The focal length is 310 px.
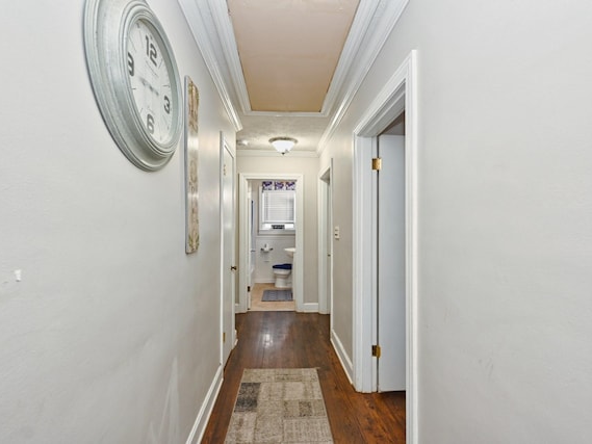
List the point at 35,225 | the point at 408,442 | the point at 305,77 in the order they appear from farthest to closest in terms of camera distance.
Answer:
the point at 305,77
the point at 408,442
the point at 35,225

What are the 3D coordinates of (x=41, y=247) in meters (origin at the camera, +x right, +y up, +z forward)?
(-0.52, -0.05, 0.62)

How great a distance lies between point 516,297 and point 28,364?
3.66ft

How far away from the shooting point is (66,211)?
2.28ft

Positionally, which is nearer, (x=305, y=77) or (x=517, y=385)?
(x=517, y=385)

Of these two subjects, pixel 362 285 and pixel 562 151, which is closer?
pixel 562 151

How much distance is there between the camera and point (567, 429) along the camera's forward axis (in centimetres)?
68

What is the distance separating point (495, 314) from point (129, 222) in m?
1.15

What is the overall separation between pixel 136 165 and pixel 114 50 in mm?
347

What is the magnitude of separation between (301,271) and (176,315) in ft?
10.9

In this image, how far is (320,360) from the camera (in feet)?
9.83

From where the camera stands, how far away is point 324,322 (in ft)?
13.7

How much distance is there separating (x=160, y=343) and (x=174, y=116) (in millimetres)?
956

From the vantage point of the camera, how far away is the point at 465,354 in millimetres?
1022

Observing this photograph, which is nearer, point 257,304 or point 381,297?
point 381,297

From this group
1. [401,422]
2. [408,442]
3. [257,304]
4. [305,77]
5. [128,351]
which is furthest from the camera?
[257,304]

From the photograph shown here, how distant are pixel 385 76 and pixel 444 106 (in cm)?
73

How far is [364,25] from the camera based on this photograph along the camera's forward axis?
177 cm

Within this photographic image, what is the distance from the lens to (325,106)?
3.09 metres

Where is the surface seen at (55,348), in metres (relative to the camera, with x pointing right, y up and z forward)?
(-0.52, -0.28, 0.67)

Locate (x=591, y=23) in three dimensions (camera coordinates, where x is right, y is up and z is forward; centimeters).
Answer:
(59, 40, 62)

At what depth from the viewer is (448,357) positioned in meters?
1.12

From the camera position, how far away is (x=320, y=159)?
4.54 m
